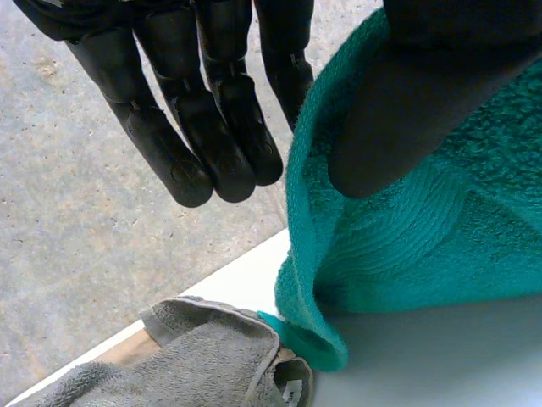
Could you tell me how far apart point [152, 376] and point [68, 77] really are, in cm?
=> That's roughly 43.8 cm.
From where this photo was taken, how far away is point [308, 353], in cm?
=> I'd estimate 27.9 cm.
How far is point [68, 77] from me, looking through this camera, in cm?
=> Estimated at 48.5 cm.
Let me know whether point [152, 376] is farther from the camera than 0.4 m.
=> No
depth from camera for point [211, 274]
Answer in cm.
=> Depth: 62.2 cm.
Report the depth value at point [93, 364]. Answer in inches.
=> Roughly 10.5 in from the viewpoint.
